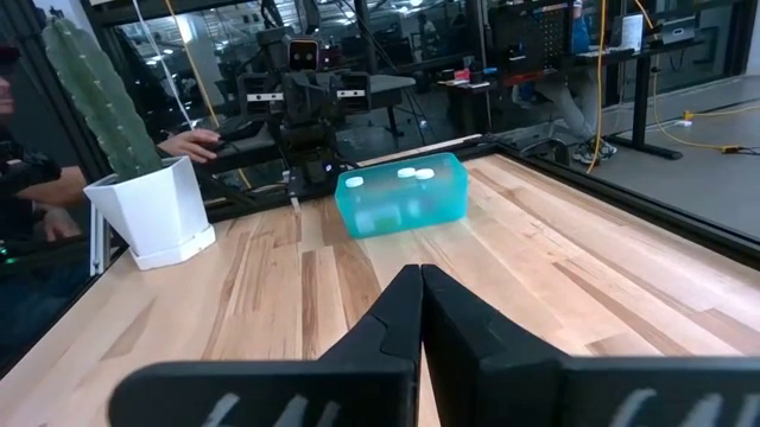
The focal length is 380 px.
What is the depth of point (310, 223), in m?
0.609
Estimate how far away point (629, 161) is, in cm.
278.3
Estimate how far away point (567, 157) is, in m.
0.661
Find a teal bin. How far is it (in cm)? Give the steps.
Location: (399, 196)
Opposite edges: (338, 208), (466, 183)
Apparent size = √((466 - 338)² + (208 - 183)²) = 130 px
Actual size ≈ 17.4 cm
Depth = focal length × actual size / apparent size = 380 × 17.4 / 130 = 50.9 cm
